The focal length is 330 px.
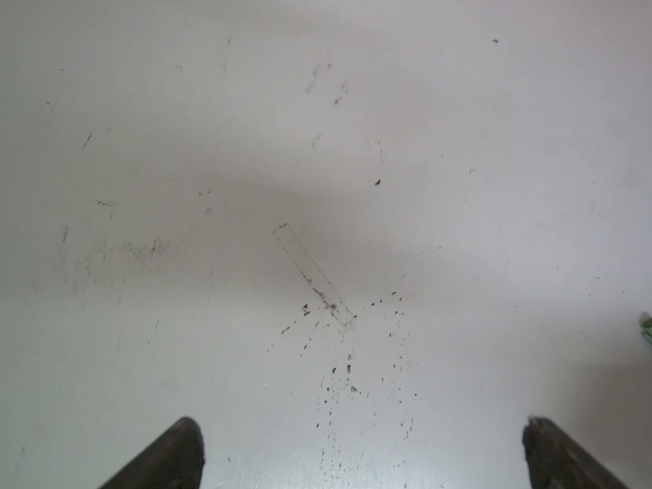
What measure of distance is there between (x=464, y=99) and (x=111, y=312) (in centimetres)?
31.6

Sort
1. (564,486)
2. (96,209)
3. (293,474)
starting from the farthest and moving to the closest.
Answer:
1. (96,209)
2. (293,474)
3. (564,486)

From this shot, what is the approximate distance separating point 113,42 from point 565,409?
437 millimetres

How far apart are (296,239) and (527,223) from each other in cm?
19.8

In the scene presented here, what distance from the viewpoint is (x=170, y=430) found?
0.288ft

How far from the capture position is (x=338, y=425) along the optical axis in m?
0.226

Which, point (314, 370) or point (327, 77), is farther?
point (327, 77)

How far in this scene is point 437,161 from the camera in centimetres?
27.3

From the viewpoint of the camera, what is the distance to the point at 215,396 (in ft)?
0.740

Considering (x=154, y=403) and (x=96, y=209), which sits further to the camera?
(x=96, y=209)

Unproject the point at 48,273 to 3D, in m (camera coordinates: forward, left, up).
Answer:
(0.235, 0.175, -0.018)

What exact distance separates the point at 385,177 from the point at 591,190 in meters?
0.199

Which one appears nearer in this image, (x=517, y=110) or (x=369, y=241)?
(x=369, y=241)

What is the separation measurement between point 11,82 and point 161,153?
108 mm

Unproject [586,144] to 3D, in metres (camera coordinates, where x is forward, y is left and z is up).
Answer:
(0.290, -0.252, 0.090)

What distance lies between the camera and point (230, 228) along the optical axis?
24.9cm

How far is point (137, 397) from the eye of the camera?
0.223 m

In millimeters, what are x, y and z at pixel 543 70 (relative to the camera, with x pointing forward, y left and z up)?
(303, -216, 161)

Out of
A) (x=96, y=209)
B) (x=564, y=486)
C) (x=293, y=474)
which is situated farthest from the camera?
(x=96, y=209)

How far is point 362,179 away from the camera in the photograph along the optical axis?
0.265 metres

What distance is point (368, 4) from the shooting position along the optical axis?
0.301 metres

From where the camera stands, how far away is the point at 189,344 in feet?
0.759

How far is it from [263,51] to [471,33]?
0.644 feet
